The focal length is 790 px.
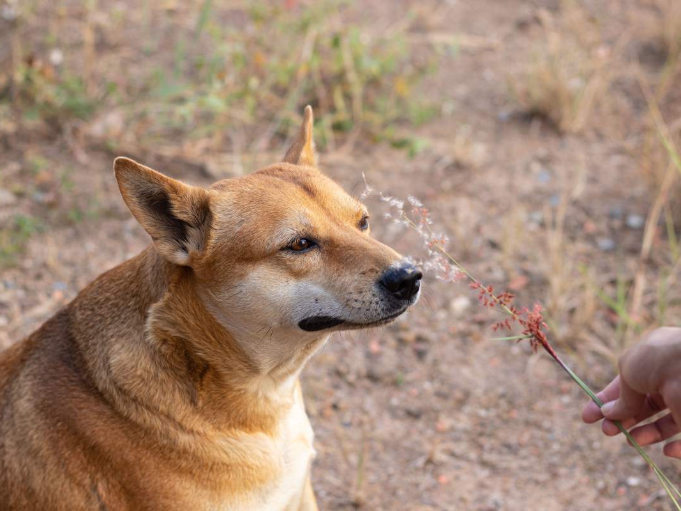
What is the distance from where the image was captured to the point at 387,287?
2.76m

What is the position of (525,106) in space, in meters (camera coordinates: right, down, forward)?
(1.53, -1.23, 6.52)

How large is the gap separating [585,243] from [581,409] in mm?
1448

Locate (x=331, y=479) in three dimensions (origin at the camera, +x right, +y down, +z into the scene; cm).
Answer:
(-5, 115, 404)

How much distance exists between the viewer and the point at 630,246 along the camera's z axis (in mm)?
5336

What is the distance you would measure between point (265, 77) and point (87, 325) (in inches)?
143

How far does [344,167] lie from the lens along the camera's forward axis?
586 cm

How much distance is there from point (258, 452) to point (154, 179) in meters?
1.10

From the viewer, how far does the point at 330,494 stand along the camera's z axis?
398cm

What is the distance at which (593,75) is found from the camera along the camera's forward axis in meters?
6.34

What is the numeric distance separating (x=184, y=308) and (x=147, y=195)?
0.42 metres

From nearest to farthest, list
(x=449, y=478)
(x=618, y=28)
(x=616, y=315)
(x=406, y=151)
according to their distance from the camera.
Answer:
(x=449, y=478), (x=616, y=315), (x=406, y=151), (x=618, y=28)

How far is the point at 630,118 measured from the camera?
6513 millimetres

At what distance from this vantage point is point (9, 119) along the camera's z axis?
566cm

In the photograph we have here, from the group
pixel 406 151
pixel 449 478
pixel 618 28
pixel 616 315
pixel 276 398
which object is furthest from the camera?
pixel 618 28

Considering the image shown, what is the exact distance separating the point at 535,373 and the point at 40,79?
4011mm

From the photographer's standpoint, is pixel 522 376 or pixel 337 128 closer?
pixel 522 376

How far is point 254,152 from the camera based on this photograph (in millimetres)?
5811

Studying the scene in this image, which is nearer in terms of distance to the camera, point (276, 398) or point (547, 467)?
point (276, 398)

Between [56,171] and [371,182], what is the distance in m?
2.22

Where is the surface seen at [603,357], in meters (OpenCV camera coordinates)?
(1.52, 0.59, 4.55)

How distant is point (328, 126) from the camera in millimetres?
6039
